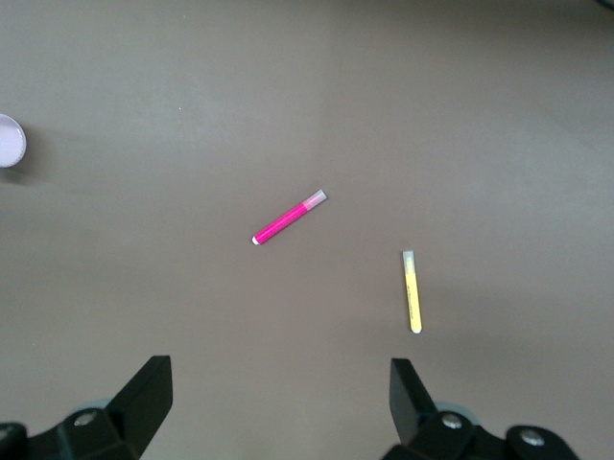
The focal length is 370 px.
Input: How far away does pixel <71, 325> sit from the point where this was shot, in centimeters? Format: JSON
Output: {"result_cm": 62.4}
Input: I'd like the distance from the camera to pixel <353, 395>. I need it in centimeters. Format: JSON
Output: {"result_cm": 62.0}
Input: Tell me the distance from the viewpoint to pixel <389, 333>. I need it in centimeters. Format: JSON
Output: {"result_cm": 60.4}
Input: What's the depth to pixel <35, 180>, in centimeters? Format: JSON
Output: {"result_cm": 59.2}
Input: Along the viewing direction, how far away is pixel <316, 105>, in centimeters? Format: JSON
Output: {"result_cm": 56.0}
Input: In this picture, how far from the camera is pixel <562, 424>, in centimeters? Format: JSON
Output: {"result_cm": 61.3}
